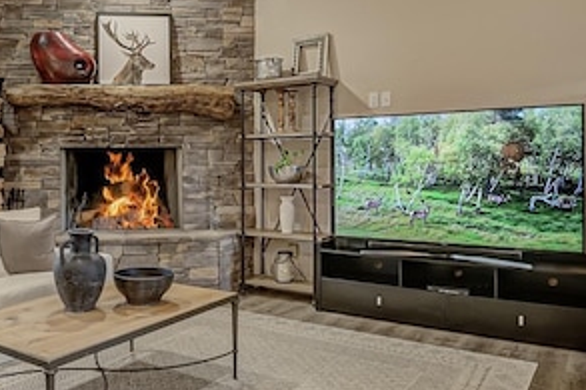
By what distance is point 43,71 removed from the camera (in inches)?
190

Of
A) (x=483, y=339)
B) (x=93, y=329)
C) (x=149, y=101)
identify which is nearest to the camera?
(x=93, y=329)

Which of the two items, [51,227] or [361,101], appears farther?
[361,101]

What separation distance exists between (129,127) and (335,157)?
1805 mm

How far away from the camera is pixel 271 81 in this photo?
490cm

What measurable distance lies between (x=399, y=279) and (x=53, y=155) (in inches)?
120

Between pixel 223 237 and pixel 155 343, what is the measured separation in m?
1.55

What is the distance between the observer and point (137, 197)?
541 centimetres

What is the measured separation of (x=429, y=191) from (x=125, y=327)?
259cm

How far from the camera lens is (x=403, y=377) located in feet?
11.2

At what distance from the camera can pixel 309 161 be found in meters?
5.20

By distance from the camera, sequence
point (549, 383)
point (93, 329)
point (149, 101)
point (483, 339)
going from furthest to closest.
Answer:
point (149, 101) → point (483, 339) → point (549, 383) → point (93, 329)

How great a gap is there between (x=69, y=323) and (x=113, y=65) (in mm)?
3148

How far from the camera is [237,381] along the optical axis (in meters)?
3.17

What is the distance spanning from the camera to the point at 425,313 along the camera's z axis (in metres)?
4.35

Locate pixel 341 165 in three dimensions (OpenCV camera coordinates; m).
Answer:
(0.34, -0.24, 4.76)

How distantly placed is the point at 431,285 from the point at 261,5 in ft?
9.02

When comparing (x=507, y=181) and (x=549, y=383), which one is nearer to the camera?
(x=549, y=383)

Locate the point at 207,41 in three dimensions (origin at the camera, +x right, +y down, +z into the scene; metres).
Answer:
(-0.78, -1.39, 5.28)

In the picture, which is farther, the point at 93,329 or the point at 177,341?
the point at 177,341

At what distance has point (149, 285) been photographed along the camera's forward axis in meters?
2.82

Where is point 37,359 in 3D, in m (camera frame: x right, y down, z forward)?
(-0.94, 0.60, 2.10)

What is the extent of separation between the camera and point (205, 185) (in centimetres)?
532
